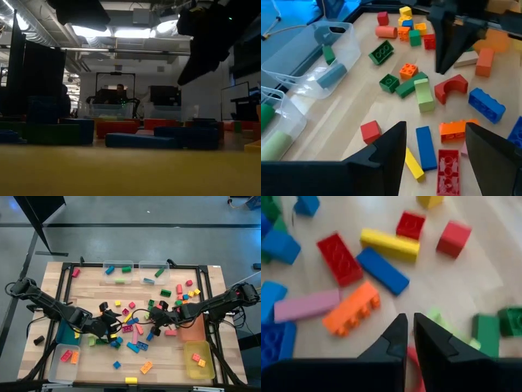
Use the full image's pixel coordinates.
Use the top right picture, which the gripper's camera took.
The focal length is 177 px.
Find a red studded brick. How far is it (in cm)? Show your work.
Position in the image: (447, 170)
Edges: (438, 172), (459, 172)
Size in pixels = 459 − 438 = 21 px
True size ≈ 3.1 cm
Depth = focal length × true size / size in pixels = 177 × 3.1 / 21 = 26.1 cm
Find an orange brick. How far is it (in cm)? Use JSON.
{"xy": [453, 129], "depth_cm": 28.4}
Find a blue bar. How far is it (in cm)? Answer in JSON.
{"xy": [425, 147], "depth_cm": 29.1}
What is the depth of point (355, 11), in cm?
62.9
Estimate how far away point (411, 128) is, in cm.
33.1
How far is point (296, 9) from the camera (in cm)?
306.9
